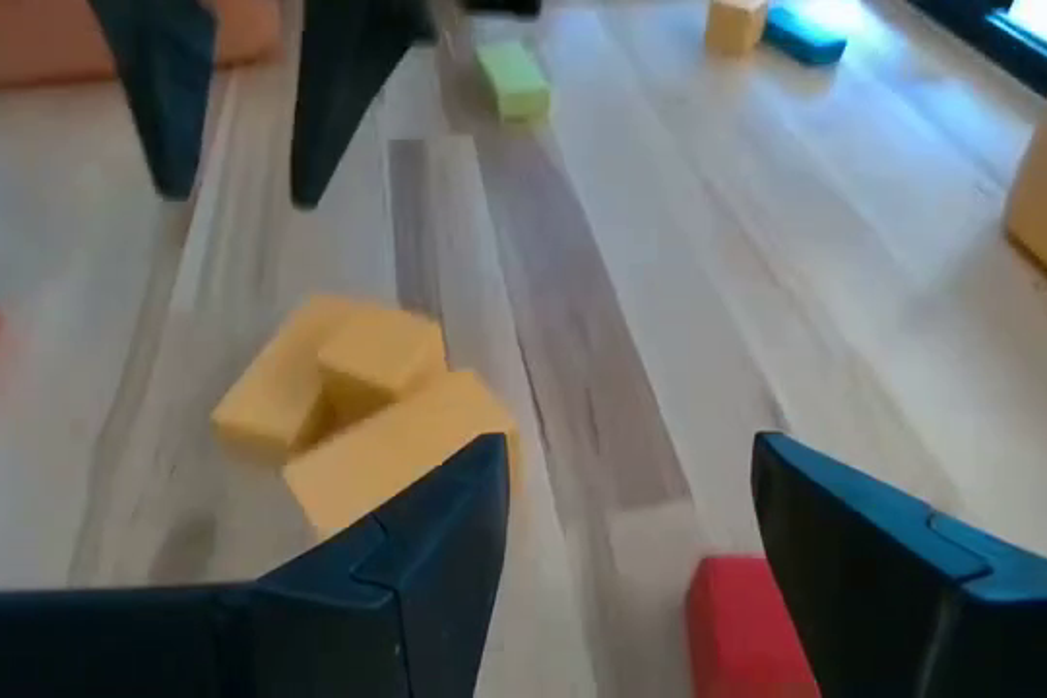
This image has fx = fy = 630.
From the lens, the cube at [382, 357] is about 19.7 centimeters away.
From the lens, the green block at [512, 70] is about 35.9 centimeters away.
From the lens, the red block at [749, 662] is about 14.4 centimeters away.
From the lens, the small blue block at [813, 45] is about 40.7 centimeters away.
